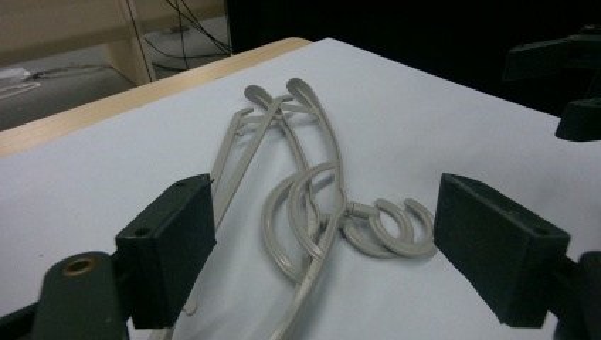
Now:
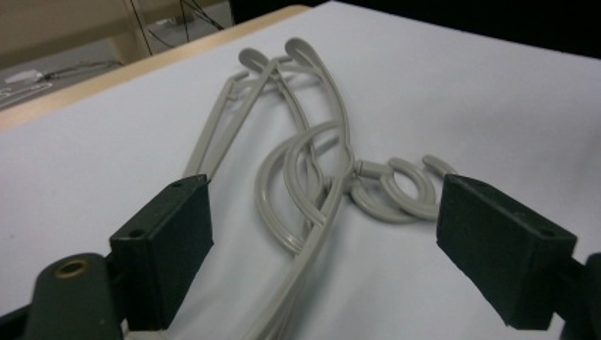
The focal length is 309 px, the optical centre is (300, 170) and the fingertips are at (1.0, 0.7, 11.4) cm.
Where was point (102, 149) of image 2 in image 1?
[120, 175]
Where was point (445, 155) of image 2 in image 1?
[424, 199]
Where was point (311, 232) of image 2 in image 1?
[310, 265]
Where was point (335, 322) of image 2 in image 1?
out of view
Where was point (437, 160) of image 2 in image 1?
[416, 203]
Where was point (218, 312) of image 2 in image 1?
[230, 332]
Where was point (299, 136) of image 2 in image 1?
[301, 174]
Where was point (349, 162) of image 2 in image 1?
[343, 202]
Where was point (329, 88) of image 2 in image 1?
[326, 129]
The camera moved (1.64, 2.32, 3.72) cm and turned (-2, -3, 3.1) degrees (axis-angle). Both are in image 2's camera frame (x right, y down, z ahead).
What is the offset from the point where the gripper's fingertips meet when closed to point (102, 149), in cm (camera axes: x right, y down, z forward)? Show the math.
Match in image 1: (120, 175)
Lens distortion: small
Corrected for the turn = (120, 175) rotated by (2, 3, -3.1) degrees = (141, 173)
Shift in x = 141 - 102 = 39 px
Pixels from centre = 141 - 300 = -159 px
Depth = (focal length × move right - pixels from centre × move ahead) / shift = (309 × 1.64 - (-159) × 3.72) / 39 = (506.76 - (-591.48)) / 39 = 1098.24 / 39 = 28.2 cm
Right of the camera = (x - centre x) × depth / focal length = (102 - 300) × 28.2 / 309 = -18.1 cm
Down from the camera = (y - centre y) × depth / focal length = (149 - 170) × 28.2 / 309 = -1.9 cm
From the fingertips = (right, down, depth) - fingertips = (-18.1, -1.9, 28.2) - (1.0, 0.7, 11.4) = (-19.1, -2.6, 16.8) cm
Between the fingers? no
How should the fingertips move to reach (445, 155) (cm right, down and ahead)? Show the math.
Match in image 1: (424, 199)
Lens distortion: small
Corrected for the turn = (424, 199) rotated by (2, 3, -3.1) degrees = (444, 181)
Shift in y = 181 - 155 = 26 px
Pixels from centre = 181 - 170 = 11 px
Depth = (focal length × move down - pixels from centre × move ahead) / shift = (309 × 2.32 - 11 × 3.72) / 26 = (716.88 - 40.92) / 26 = 675.96 / 26 = 26.0 cm
Right of the camera = (x - centre x) × depth / focal length = (445 - 300) × 26.0 / 309 = 12.2 cm
Down from the camera = (y - centre y) × depth / focal length = (155 - 170) × 26.0 / 309 = -1.3 cm
From the fingertips = (right, down, depth) - fingertips = (12.2, -1.3, 26.0) - (1.0, 0.7, 11.4) = (11.2, -2.0, 14.6) cm
Between the fingers? no
